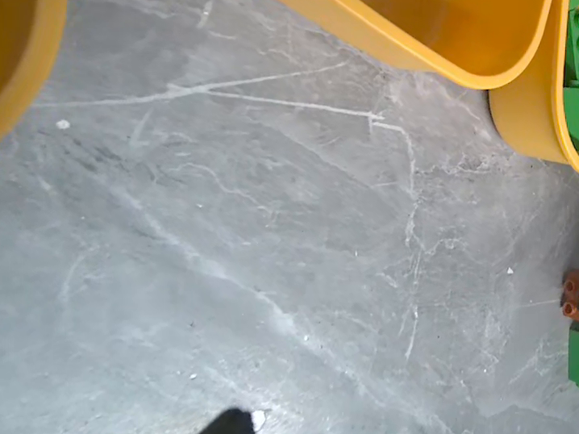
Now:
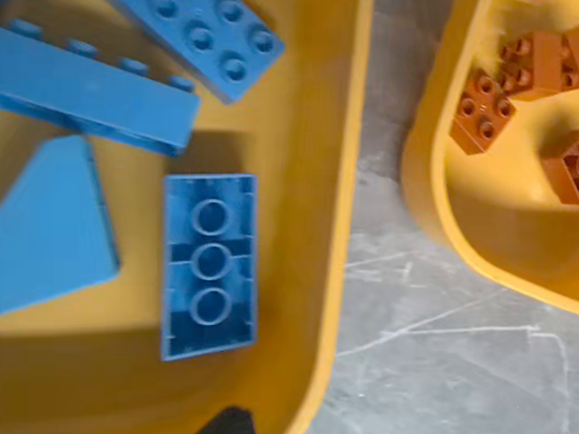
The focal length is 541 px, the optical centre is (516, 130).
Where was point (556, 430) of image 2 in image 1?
[400, 231]
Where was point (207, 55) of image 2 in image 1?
out of view
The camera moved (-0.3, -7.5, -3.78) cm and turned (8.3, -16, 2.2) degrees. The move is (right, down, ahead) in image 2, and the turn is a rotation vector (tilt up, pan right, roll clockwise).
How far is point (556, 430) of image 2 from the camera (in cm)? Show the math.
Same point in image 1: (400, 231)
Lens distortion: small, but non-square pixels can throw off triangulation
Estimated depth ≈ 32.6 cm
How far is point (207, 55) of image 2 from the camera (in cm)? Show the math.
Same point in image 1: out of view, so can't triangulate
Estimated depth ≈ 21.6 cm
